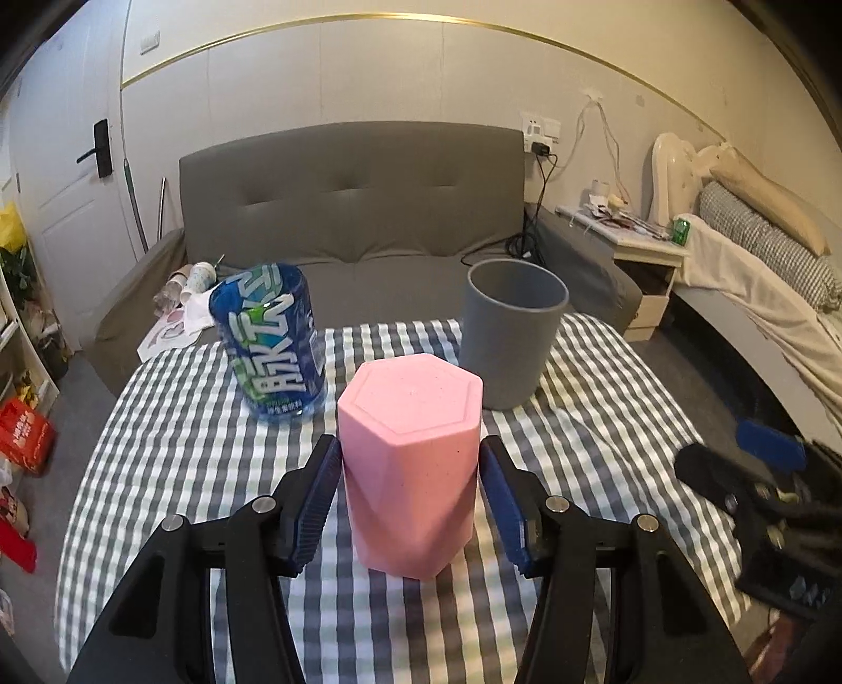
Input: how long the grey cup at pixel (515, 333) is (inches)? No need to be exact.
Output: 5 in
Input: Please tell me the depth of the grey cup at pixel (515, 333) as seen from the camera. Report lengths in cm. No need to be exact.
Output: 19 cm
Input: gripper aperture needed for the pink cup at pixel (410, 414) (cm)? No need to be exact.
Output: 5 cm
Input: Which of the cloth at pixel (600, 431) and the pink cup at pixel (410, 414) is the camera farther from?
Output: The cloth
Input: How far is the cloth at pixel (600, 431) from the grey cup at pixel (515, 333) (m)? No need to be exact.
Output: 0.12 m
